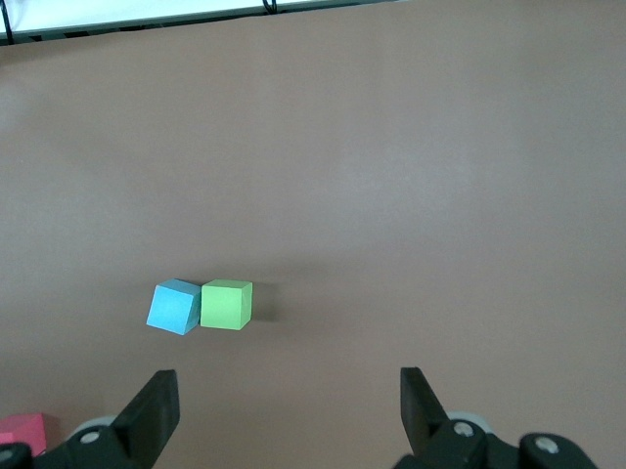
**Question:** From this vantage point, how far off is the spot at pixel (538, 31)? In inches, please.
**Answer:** 22.0 in

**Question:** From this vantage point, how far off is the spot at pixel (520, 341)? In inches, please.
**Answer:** 22.7 in

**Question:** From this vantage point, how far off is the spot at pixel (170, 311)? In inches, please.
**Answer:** 21.5 in

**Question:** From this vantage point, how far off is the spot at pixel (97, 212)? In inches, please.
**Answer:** 24.0 in

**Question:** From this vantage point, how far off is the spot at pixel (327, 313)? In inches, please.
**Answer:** 23.4 in

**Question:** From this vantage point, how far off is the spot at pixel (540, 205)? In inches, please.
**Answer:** 22.4 in

